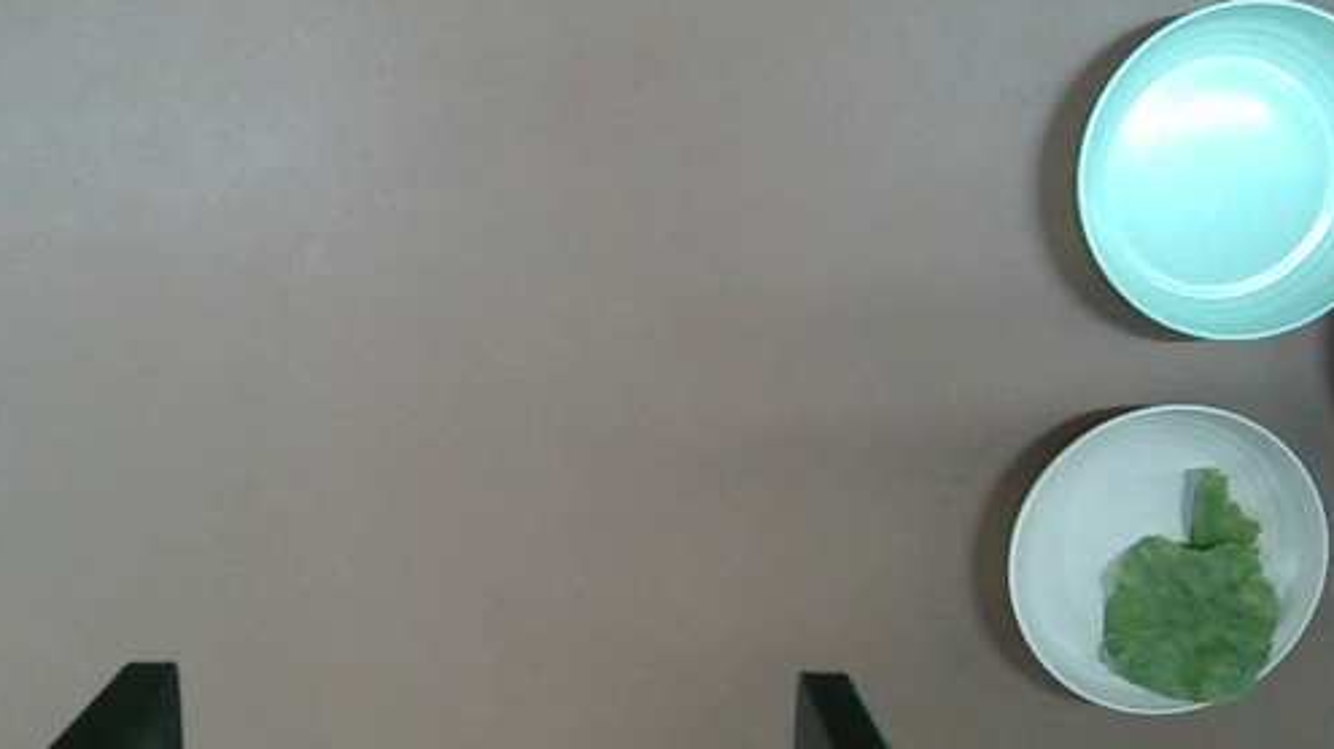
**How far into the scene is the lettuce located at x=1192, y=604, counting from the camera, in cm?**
about 64.4 cm

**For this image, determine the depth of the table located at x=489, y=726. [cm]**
about 67.1 cm

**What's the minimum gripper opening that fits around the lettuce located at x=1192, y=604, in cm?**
about 10.6 cm

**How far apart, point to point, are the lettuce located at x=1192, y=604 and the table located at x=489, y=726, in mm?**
about 447 mm

